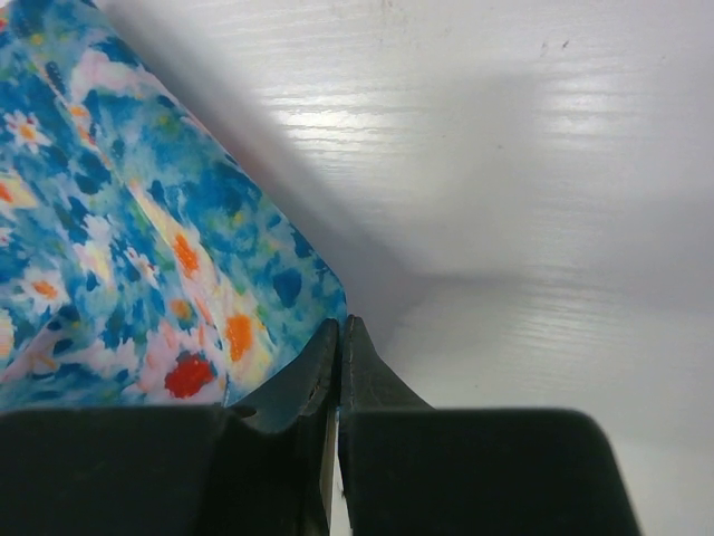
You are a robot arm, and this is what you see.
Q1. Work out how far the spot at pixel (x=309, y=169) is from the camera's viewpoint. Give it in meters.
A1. Estimated at 0.191 m.

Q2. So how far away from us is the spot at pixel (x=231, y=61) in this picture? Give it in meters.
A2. 0.189 m or so.

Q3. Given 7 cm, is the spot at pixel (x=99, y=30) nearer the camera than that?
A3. Nope.

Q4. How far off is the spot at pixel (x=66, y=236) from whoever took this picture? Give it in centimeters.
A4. Roughly 20.8 cm from the viewpoint.

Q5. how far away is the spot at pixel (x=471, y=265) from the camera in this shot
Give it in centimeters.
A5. The depth is 18.1 cm.

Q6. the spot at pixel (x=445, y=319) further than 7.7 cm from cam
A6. Yep.

